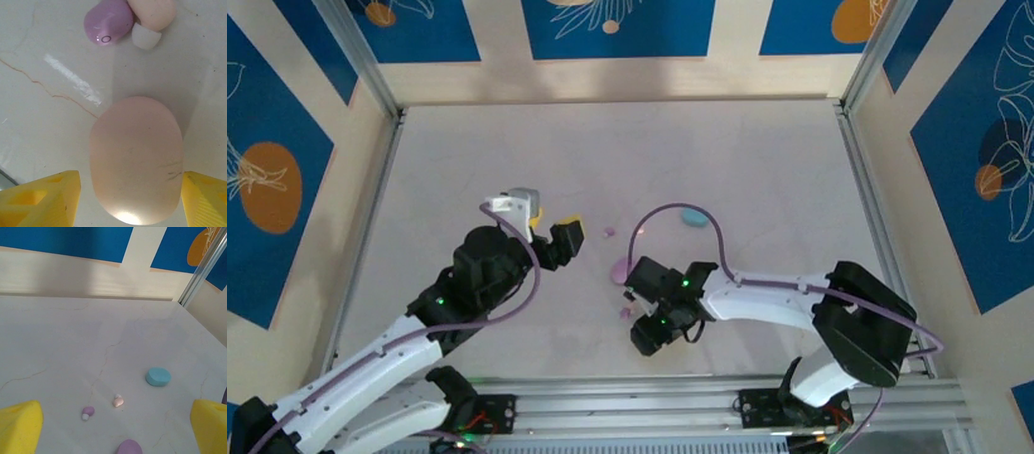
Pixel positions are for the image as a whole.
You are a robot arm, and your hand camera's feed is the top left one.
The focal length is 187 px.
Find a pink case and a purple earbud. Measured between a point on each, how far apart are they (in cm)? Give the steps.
Pink case: at (136, 158), depth ~ 7.5 cm
Purple earbud: at (108, 21), depth ~ 7.5 cm
Offset across the image ~ 5.7 cm
Depth offset = 7.5 - 7.5 = 0.0 cm
Distance = sqrt(offset across the image**2 + depth offset**2) = sqrt(5.7**2 + 0.0**2) = 5.7 cm
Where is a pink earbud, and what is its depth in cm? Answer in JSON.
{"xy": [150, 14], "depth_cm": 7.2}
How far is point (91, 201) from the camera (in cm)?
12.0
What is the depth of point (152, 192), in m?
0.076
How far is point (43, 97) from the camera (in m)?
0.104
